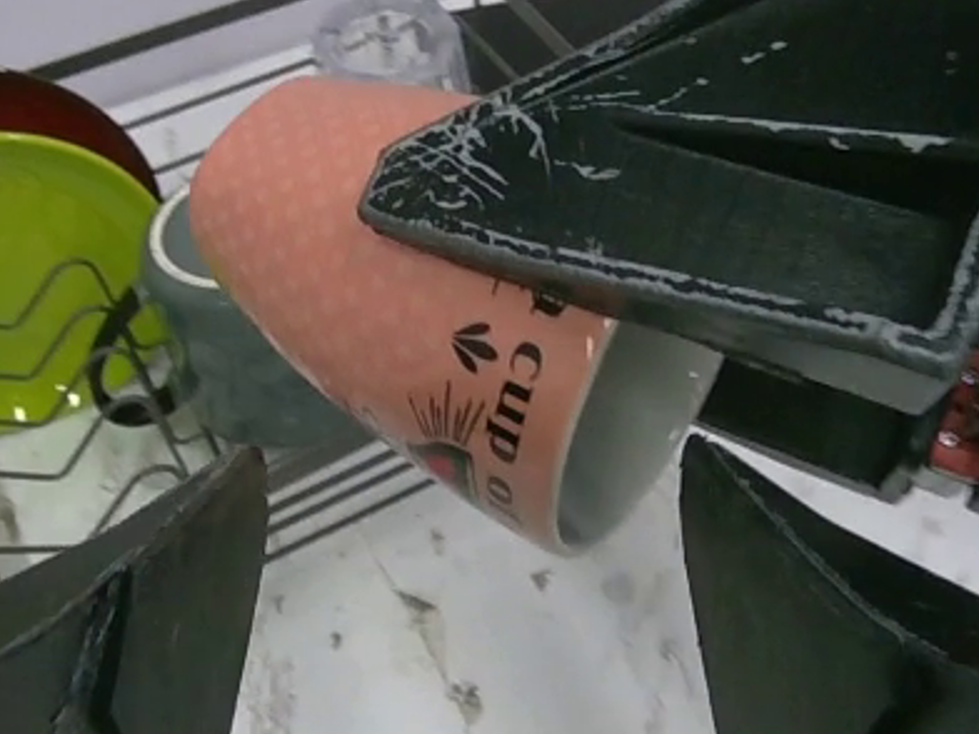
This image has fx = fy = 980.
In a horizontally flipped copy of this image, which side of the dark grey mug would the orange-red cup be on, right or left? left
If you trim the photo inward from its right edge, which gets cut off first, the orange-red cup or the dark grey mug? the orange-red cup
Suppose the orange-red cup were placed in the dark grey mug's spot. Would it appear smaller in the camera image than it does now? yes
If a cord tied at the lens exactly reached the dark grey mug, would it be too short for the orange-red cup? no
